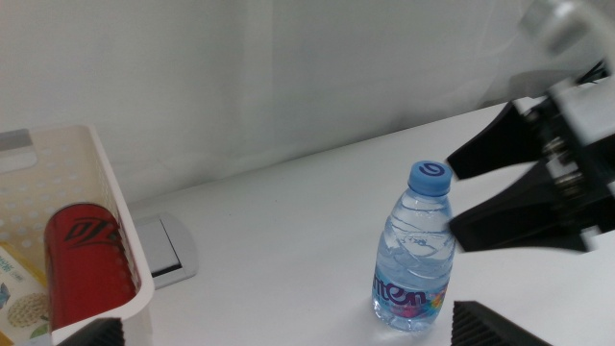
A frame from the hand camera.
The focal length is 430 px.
Find the depth of the spot at pixel (393,127).
a) 731 mm
b) 258 mm
c) 435 mm
=> a
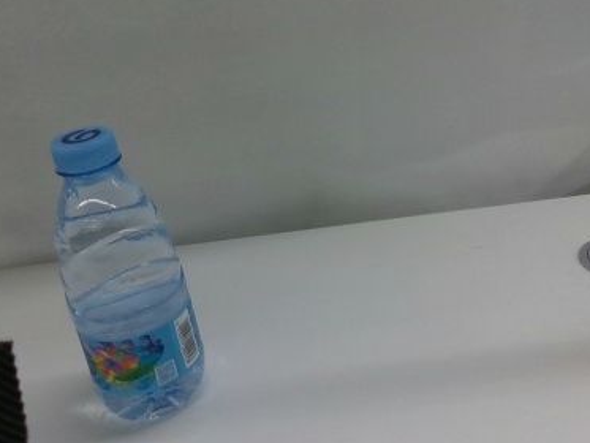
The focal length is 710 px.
Find the depth of the spot at pixel (541,198).
a) 1218 mm
b) 171 mm
c) 633 mm
d) 329 mm
=> c
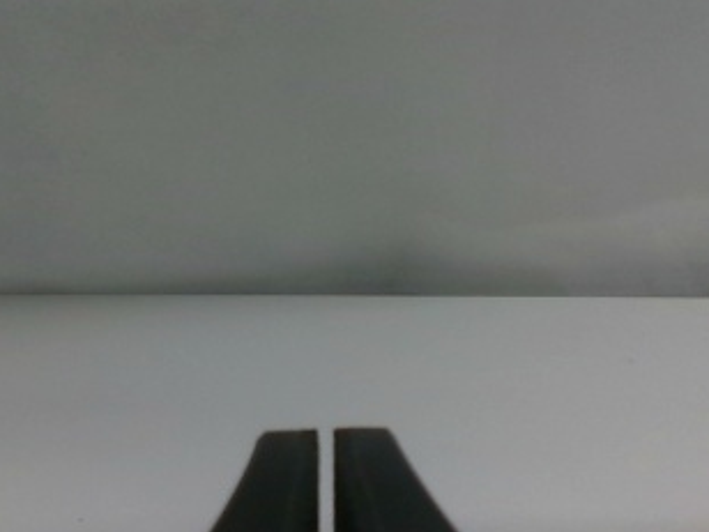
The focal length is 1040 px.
Find the depth of the bare table located at (17,415).
a) 533 mm
b) 880 mm
c) 323 mm
d) 196 mm
=> a
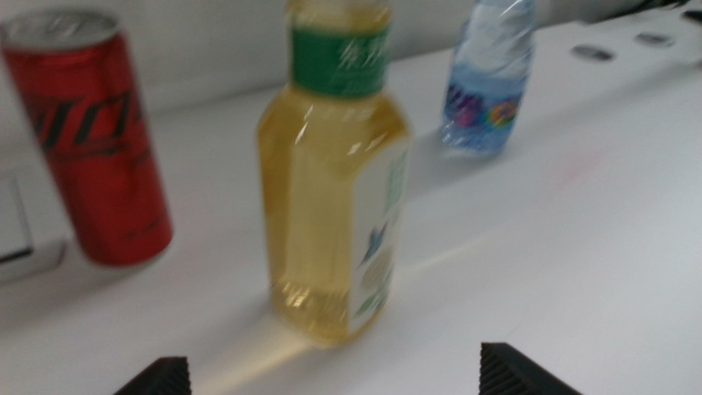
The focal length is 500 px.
Find the depth of the spot at pixel (149,61).
a) 202 mm
b) 848 mm
c) 414 mm
d) 98 mm
=> c
